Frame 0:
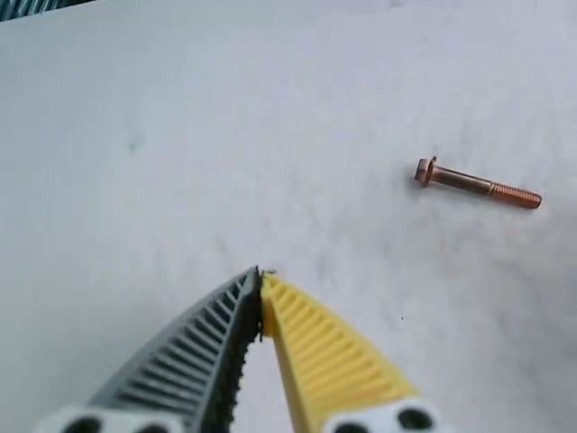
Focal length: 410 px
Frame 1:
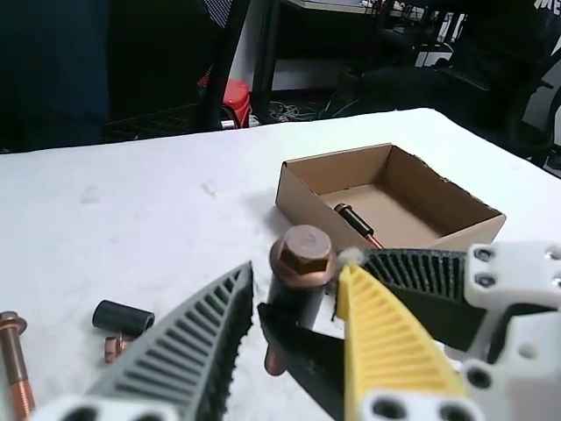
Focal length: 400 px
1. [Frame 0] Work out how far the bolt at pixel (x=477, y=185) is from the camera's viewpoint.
Looks like 9.4 inches.
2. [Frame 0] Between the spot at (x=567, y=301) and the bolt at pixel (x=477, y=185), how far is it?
The distance is about 3.0 inches.
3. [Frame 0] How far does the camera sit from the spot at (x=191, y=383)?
It's 3.3 inches away.
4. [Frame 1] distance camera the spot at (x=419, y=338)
3.4 inches, roughly.
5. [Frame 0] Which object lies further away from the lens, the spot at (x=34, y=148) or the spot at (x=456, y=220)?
the spot at (x=34, y=148)
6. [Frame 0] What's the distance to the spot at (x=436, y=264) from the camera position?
Close to 9.1 inches.
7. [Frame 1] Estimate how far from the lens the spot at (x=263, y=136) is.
Around 17.6 inches.
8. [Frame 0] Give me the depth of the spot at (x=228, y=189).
Roughly 10.7 inches.
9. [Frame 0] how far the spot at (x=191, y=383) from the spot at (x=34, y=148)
Somewhere around 11.5 inches.
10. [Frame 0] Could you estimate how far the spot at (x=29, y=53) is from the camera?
That's 14.1 inches.
